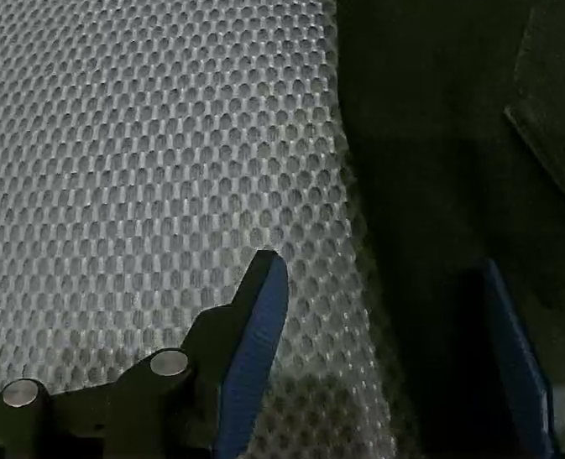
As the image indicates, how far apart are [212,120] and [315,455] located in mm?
105

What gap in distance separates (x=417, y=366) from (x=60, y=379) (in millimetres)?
102

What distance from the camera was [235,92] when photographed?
16.4cm

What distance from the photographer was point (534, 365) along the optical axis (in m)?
0.078

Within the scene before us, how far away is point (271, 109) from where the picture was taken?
164mm

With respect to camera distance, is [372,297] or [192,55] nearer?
[372,297]

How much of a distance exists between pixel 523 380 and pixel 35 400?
0.084m

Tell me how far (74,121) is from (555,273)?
0.153 metres

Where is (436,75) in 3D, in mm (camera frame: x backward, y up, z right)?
(-133, 42, 42)

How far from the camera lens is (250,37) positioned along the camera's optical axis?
6.71 inches

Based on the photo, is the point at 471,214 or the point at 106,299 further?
the point at 106,299

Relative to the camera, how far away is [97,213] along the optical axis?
6.09 inches

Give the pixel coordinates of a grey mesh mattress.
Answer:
(44, 33)

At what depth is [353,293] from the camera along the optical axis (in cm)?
14.7

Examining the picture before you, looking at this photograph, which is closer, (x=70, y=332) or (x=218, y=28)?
(x=70, y=332)

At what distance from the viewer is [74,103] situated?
16.5cm

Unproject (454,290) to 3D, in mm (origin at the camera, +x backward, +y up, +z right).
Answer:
(-123, -16, 42)

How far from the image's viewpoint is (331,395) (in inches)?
5.53
